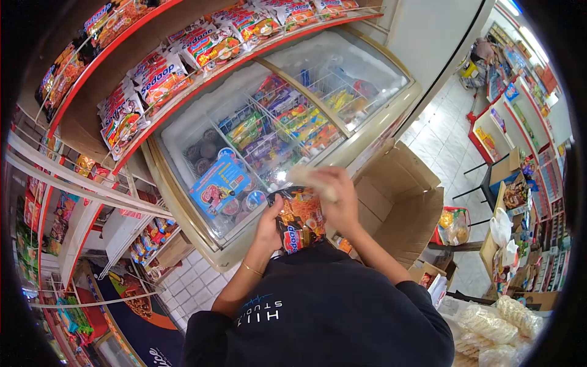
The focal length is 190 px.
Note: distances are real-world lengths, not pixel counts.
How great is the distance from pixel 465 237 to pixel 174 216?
1752 millimetres

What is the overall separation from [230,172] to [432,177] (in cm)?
68.1

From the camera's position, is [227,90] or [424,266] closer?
[227,90]

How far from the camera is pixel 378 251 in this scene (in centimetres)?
32.1

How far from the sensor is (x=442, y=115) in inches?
61.58

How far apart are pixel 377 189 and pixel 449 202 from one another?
1276mm

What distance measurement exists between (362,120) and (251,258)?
573 mm

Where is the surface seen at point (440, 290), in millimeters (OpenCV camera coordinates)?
(927, 637, 752)

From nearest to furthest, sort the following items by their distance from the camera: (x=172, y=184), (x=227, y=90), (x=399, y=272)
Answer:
(x=399, y=272) → (x=172, y=184) → (x=227, y=90)

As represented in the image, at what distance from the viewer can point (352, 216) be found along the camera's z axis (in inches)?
12.43

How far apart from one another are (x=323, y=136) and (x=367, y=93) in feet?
1.027

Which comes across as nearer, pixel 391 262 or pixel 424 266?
pixel 391 262

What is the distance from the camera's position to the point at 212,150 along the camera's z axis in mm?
778

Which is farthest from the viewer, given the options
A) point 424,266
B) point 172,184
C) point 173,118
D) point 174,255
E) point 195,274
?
point 195,274

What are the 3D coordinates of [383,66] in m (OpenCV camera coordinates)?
(0.451, -0.595, 0.693)

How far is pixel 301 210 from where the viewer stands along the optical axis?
37.3cm

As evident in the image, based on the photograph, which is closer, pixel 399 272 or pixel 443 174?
pixel 399 272

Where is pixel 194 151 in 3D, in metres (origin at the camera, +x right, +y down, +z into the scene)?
(-0.464, -0.176, 0.801)

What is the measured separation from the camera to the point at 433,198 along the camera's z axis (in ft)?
1.780

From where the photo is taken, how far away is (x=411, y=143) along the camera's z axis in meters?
1.507

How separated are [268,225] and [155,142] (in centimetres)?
55.8

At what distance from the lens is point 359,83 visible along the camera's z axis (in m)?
0.773

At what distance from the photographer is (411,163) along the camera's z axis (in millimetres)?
570
